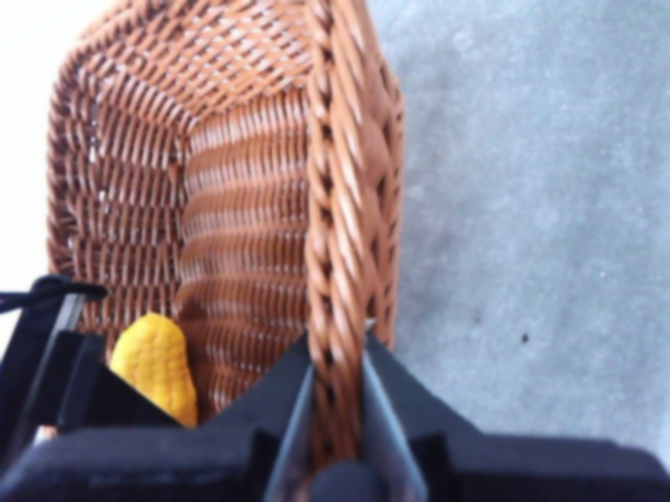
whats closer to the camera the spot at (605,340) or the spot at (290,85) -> In this photo, of the spot at (605,340) and the spot at (290,85), the one closer to the camera is the spot at (605,340).
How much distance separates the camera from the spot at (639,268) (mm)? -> Measured from the camera, the spot at (639,268) is 199 mm away.
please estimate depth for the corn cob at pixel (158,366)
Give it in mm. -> In this image, the depth of the corn cob at pixel (158,366) is roughly 226 mm.
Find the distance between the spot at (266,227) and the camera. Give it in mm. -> In camera coordinates, the spot at (266,227) has a depth of 232 mm.
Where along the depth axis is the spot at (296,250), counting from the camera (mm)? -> The camera is separated from the spot at (296,250) by 215 mm.
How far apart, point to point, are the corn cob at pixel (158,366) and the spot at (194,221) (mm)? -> The spot at (194,221) lies at a distance from the corn cob at pixel (158,366) of about 87 mm.
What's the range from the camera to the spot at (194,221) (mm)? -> Along the camera's viewing axis, the spot at (194,221) is 273 mm out.
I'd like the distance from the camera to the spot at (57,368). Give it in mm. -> In camera coordinates, the spot at (57,368) has a depth of 155 mm.
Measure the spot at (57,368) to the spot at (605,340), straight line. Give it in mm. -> The actual distance between the spot at (57,368) and the spot at (605,340) is close to 209 mm.
